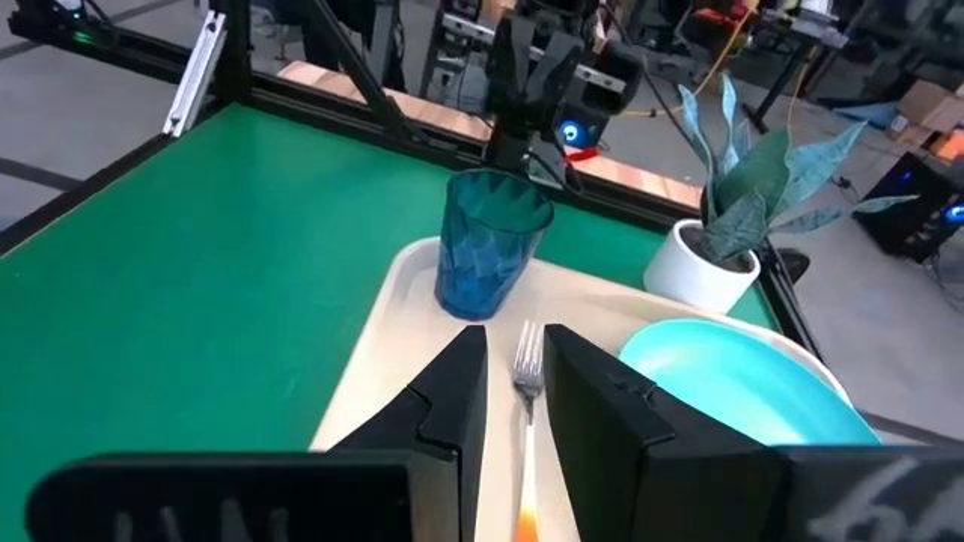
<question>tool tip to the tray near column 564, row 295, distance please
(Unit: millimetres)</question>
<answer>I'd put it at 405 mm.</answer>
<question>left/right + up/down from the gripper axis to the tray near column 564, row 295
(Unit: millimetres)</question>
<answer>Move the gripper 75 mm right and 148 mm down.</answer>
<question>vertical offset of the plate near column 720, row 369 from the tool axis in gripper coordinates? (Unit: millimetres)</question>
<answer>Move the gripper 200 mm down.</answer>
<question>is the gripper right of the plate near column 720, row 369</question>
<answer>no</answer>
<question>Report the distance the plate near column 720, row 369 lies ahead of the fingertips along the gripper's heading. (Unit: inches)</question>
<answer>Still 12.2 in.</answer>
